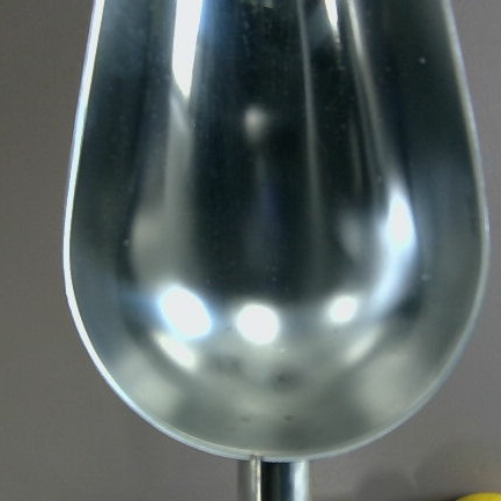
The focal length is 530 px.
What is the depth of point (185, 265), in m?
0.15
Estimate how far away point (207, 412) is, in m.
0.14
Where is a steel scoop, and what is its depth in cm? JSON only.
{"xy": [274, 260], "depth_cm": 15.3}
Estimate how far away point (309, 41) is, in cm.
14.8
